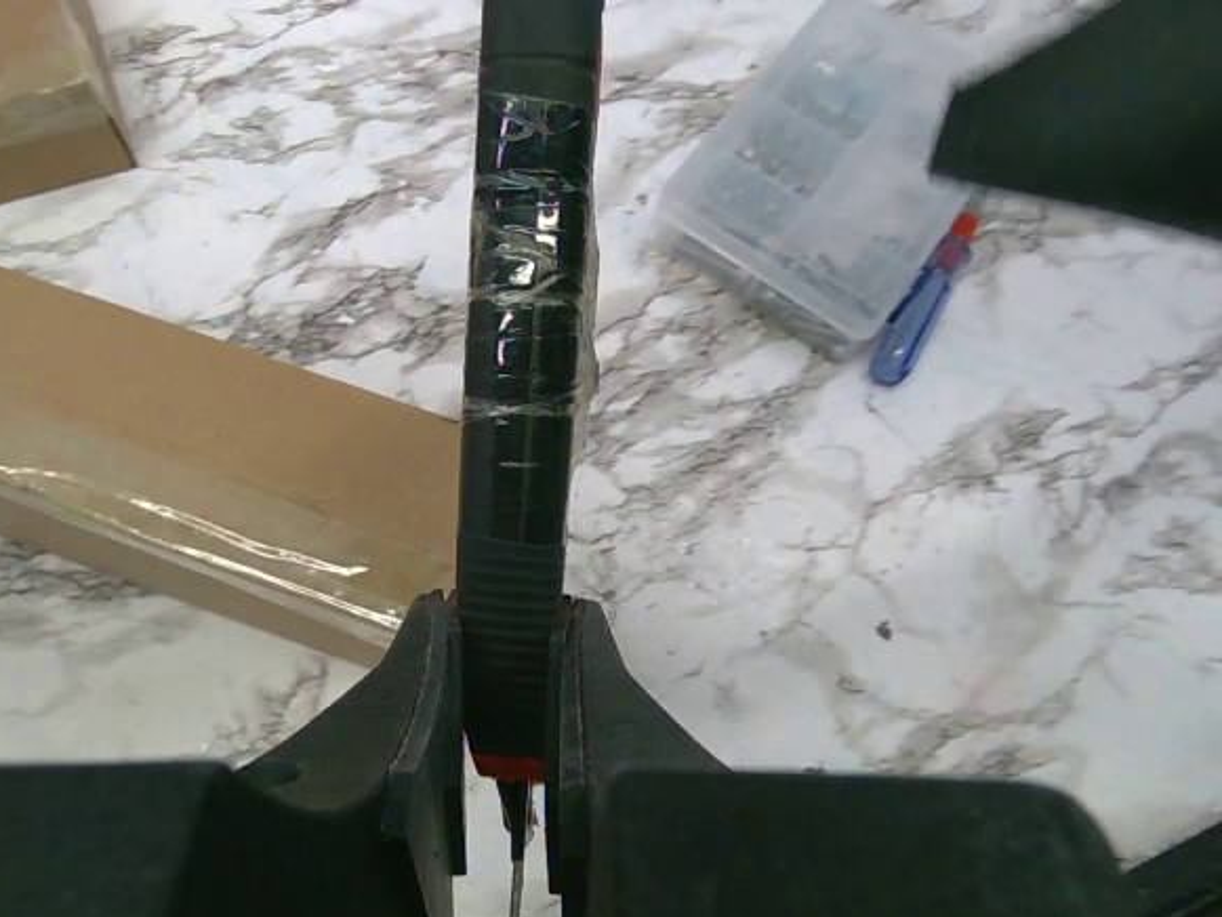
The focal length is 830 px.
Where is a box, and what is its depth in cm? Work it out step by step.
Pixel: (808, 205)
Opposite edges: (743, 94), (939, 236)
Size in pixels = sqrt((939 - 743)^2 + (236 - 94)^2) = 242 px
Actual size ≈ 13.4 cm
Depth = focal length * actual size / size in pixels = 830 * 13.4 / 242 = 46.0 cm
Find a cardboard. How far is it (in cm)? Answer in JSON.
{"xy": [266, 493], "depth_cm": 21.6}
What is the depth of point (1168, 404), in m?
0.456
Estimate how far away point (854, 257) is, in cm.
42.5
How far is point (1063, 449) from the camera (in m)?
0.443
